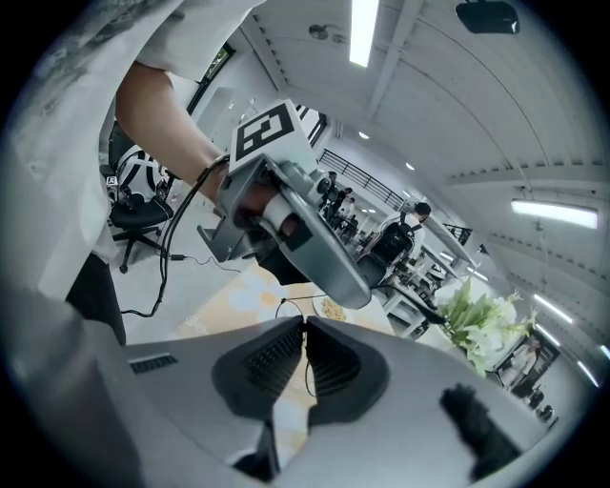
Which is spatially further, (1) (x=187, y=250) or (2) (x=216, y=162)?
(1) (x=187, y=250)

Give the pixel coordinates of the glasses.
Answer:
[285, 303]

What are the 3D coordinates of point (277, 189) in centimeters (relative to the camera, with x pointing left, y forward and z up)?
(2.3, 10.4, 4.2)

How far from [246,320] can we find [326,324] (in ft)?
0.744

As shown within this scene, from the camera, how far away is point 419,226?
1205 millimetres

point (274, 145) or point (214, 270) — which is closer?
point (274, 145)

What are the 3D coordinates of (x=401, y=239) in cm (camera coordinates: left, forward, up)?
(-88.6, 121.3, 4.2)

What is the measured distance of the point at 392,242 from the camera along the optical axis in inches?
50.02

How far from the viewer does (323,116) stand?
4.326 meters

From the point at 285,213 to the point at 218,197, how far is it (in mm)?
58

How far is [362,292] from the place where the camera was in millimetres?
95

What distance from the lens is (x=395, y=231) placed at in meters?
1.249

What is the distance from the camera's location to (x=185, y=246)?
119.8 centimetres

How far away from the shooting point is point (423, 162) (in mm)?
2027

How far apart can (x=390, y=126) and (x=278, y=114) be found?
118.21 inches

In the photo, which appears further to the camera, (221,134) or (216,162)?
(221,134)

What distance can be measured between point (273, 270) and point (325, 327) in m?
0.089

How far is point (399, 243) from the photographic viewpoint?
122.4 cm
